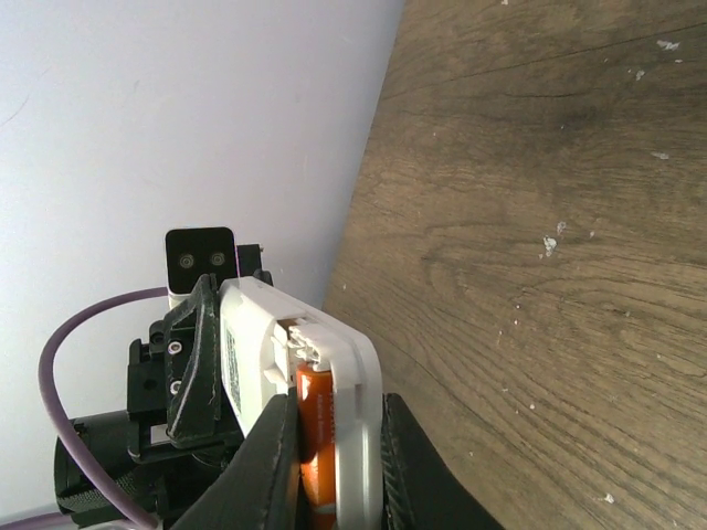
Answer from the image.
Between the spot at (705, 278) and the spot at (410, 19), the one closer to the camera is the spot at (705, 278).
Between the spot at (19, 261) and the spot at (316, 378), the one closer to the camera is the spot at (316, 378).
Between the spot at (450, 39) and the spot at (672, 60), the one closer to the camera is the spot at (672, 60).
In this image, the depth of the spot at (507, 106) is roughly 37.5 cm.
As the crow flies, the spot at (507, 106) to the spot at (672, 60) is 13.1 cm.
